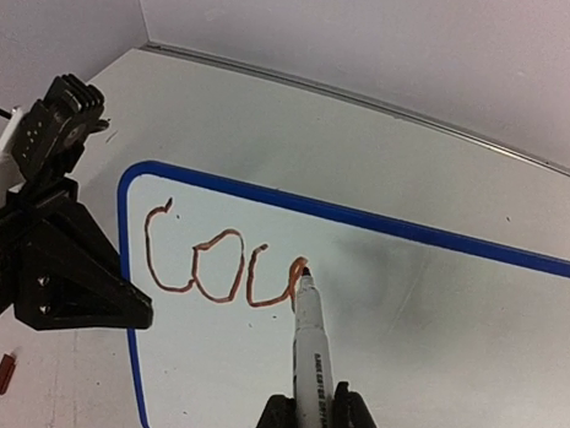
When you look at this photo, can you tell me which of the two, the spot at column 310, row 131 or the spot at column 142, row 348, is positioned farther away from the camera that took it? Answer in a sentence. Of the spot at column 310, row 131 and the spot at column 142, row 348, the more distant from the viewpoint is the spot at column 310, row 131.
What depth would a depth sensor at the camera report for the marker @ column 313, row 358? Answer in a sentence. The marker @ column 313, row 358 has a depth from the camera of 10.4 cm.
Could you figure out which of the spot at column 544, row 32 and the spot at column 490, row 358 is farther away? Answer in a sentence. For the spot at column 544, row 32 versus the spot at column 490, row 358, the deeper object is the spot at column 544, row 32.
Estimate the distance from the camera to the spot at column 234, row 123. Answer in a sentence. The camera's distance to the spot at column 234, row 123 comes out to 53.0 cm.
